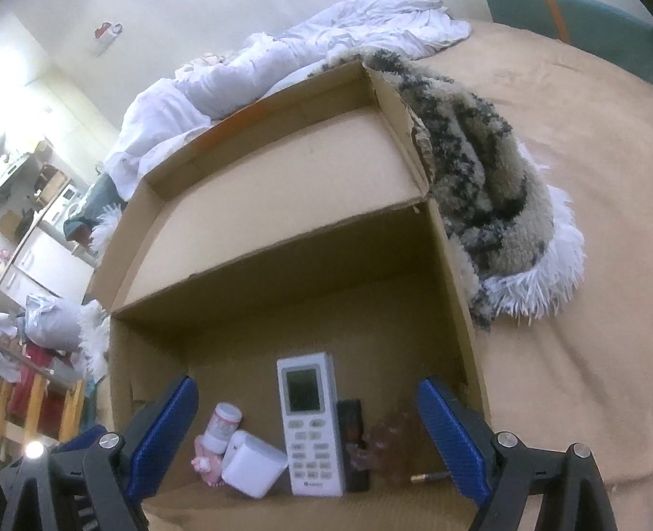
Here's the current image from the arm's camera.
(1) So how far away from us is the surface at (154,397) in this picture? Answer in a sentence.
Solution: The z-distance from the camera to the surface at (154,397) is 23.3 centimeters.
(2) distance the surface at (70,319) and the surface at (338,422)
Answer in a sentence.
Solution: The straight-line distance between the surface at (70,319) and the surface at (338,422) is 198.1 centimeters.
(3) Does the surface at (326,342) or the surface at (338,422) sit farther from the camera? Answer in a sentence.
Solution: Of the surface at (326,342) and the surface at (338,422), the more distant from the viewpoint is the surface at (326,342).
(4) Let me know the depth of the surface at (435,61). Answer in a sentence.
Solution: The surface at (435,61) lies at roughly 68.5 centimeters from the camera.
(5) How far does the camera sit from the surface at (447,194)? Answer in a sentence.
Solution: The range from the camera to the surface at (447,194) is 24.2 centimeters.
